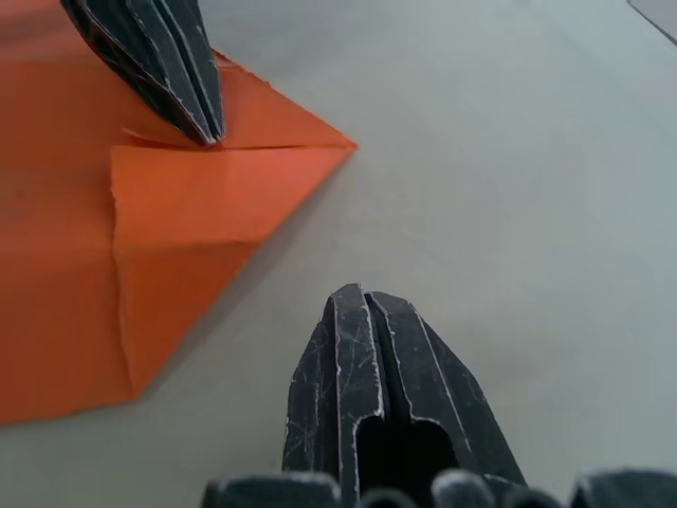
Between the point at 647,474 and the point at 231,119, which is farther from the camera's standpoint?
the point at 231,119

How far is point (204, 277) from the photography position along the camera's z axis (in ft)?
0.38

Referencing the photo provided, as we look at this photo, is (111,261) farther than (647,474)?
Yes

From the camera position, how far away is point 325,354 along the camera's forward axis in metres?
0.07

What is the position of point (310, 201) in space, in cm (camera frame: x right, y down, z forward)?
(-0.9, -1.6, 13.3)

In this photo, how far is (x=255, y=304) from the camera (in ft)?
0.38

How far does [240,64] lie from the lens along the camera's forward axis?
0.16 m

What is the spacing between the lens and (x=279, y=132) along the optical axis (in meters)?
0.14

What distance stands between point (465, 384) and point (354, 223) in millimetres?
78

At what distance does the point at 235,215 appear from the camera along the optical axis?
12.2cm

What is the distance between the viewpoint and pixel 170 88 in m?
0.12

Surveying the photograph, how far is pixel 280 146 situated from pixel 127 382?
0.08m

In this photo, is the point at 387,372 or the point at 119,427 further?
the point at 119,427

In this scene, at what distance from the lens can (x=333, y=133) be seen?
0.15 metres

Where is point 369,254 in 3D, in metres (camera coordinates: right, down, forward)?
(0.010, 0.001, 0.131)

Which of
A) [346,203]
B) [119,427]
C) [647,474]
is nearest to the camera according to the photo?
[647,474]

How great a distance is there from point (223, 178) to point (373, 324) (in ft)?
0.26

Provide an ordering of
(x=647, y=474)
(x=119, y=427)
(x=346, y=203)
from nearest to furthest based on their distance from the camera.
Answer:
(x=647, y=474), (x=119, y=427), (x=346, y=203)

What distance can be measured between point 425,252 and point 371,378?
79 millimetres

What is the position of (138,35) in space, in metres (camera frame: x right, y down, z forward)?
(-0.056, -0.061, 0.115)

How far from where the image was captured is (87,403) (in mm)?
99

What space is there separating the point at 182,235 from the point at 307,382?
67 millimetres

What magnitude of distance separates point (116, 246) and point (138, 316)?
0.02m
